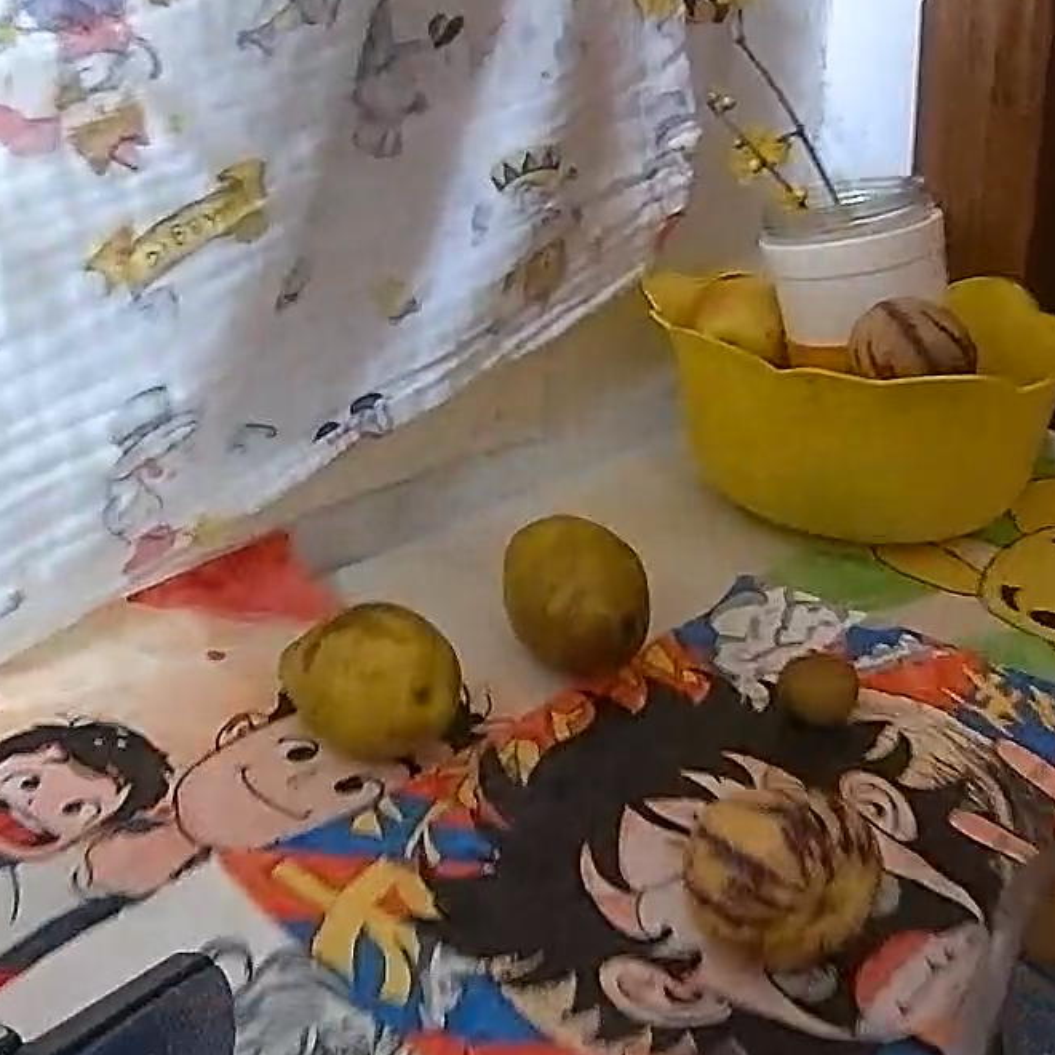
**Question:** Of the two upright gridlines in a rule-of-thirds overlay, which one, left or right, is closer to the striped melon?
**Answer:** right

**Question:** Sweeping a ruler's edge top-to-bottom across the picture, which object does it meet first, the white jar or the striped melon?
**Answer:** the white jar

